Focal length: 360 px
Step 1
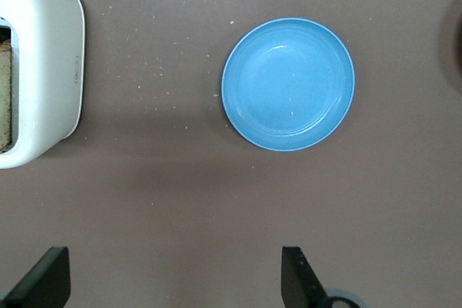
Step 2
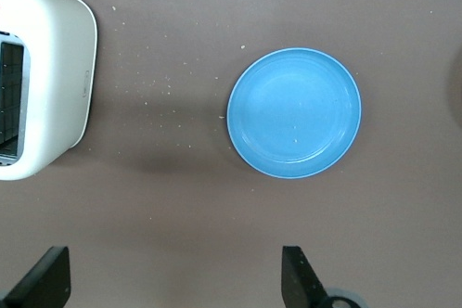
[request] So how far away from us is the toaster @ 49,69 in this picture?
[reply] About 15.3 in.
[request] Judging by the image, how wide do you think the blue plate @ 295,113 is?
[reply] About 7.9 in.
